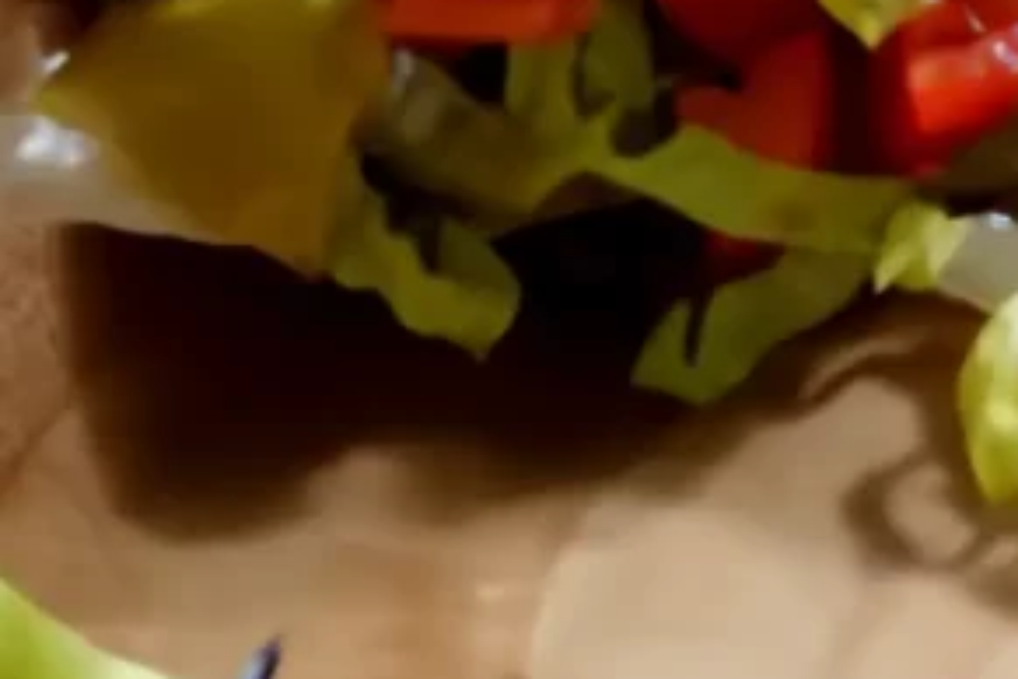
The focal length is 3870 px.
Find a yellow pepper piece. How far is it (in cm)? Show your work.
Location: (229, 103)
Edges: (71, 50), (351, 145)
Size in pixels = √((351 - 71)² + (145 - 50)²) = 296 px
Real size ≈ 1.8 cm
Depth = focal length × real size / size in pixels = 3870 × 1.8 / 296 = 23.5 cm
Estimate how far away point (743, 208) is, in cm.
24.8
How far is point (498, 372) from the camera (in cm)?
24.8
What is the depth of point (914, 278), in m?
0.248
